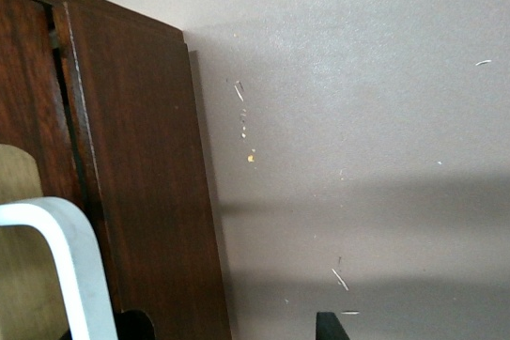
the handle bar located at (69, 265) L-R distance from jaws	1.6 in to the left
